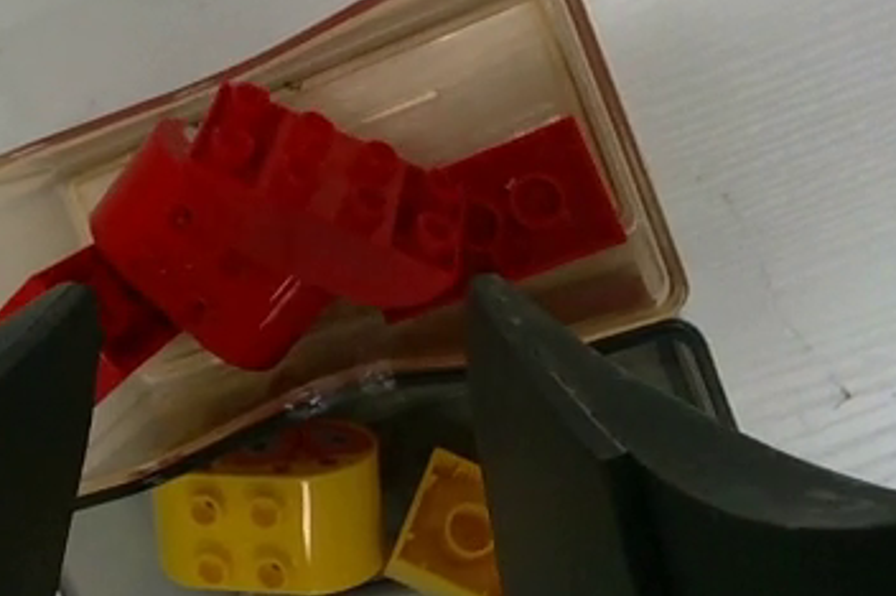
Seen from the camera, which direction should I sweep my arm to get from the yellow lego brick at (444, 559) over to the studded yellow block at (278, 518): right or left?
Left

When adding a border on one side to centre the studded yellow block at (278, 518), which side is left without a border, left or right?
Right

